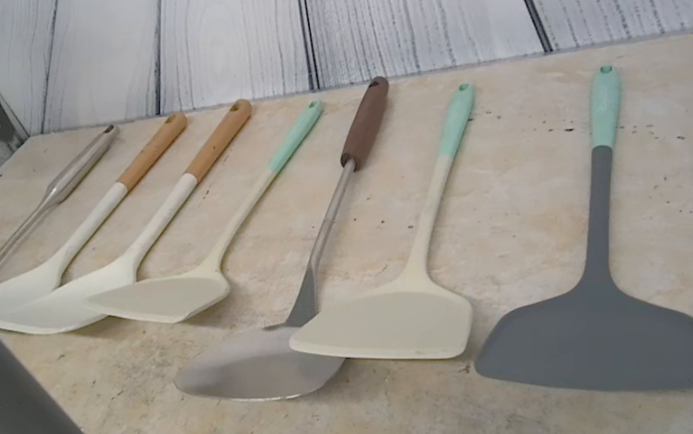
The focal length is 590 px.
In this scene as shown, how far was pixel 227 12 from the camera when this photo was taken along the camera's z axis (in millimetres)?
620

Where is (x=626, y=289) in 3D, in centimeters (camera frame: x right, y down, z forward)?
(14.1, 3.6, 32.2)

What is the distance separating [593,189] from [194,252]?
0.280 meters

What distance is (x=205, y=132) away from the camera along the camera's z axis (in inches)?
23.56

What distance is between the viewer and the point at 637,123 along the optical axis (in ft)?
1.365

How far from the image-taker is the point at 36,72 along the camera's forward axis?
2.448 ft

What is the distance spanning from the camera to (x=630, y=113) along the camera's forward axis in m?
0.424

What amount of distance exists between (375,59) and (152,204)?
255 millimetres

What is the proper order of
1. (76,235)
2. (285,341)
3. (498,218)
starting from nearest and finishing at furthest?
1. (285,341)
2. (498,218)
3. (76,235)

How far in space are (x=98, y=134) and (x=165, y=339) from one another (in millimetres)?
390

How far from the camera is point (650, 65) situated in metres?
0.455

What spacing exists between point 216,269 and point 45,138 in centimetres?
44.8

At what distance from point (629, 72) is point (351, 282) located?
0.250 m

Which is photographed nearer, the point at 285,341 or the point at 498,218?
the point at 285,341

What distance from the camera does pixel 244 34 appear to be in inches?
24.59

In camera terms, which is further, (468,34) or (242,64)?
(242,64)

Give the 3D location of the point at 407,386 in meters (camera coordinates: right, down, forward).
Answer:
(0.030, 0.085, 0.314)

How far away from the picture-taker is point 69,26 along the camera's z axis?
27.28 inches

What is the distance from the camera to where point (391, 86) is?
1.793 feet

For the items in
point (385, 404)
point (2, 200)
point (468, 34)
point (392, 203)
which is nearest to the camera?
point (385, 404)

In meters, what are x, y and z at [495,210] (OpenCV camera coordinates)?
(0.092, -0.002, 0.392)

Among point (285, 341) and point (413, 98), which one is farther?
point (413, 98)

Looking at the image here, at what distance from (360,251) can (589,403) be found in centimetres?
16.5
